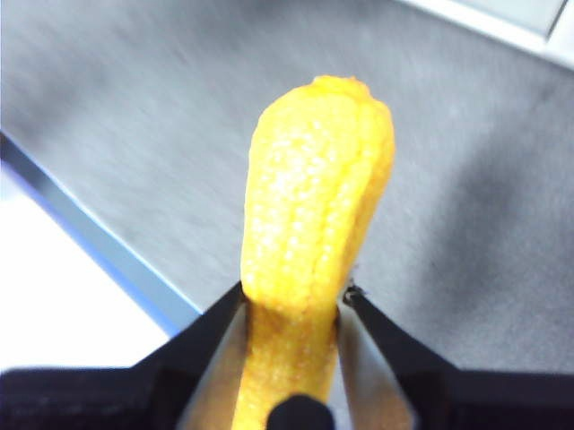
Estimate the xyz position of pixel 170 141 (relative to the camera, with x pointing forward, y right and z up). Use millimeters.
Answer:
(346, -105, 62)

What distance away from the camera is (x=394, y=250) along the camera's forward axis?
0.911 ft

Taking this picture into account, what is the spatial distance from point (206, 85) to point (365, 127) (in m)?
0.27

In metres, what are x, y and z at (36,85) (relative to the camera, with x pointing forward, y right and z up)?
(0.404, -0.257, 0.128)

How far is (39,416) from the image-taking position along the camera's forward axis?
0.06 meters

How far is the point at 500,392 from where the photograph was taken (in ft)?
0.25

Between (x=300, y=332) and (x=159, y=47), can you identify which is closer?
(x=300, y=332)

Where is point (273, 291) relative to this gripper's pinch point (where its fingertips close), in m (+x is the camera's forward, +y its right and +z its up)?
(-0.013, -0.006, 0.003)

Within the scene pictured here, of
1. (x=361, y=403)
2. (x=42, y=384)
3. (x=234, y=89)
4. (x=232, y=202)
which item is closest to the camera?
(x=42, y=384)

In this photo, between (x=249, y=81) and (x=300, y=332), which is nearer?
(x=300, y=332)

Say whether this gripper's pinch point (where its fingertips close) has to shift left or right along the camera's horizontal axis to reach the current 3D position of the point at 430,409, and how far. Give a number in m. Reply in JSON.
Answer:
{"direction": "right", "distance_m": 0.023}

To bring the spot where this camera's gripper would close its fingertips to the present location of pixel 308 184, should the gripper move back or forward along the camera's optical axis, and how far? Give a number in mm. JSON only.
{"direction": "back", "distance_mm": 25}

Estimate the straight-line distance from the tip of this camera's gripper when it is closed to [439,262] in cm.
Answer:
16.5

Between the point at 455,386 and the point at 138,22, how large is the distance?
0.41 m

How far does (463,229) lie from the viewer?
0.27 meters

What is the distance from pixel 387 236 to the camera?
28.1 cm

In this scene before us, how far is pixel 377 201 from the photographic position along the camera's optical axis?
0.12 metres

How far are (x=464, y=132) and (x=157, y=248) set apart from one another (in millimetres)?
248

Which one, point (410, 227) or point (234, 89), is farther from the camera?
point (234, 89)

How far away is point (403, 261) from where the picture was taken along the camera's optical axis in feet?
0.90

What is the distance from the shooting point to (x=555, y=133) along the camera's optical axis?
0.26m

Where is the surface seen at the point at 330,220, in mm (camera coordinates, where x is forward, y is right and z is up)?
(112, 10, -2)

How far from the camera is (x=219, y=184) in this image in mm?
324

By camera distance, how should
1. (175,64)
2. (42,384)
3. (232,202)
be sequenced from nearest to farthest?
(42,384)
(232,202)
(175,64)

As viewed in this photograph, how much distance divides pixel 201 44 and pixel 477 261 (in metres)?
0.29

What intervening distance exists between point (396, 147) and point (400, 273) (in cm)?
9.0
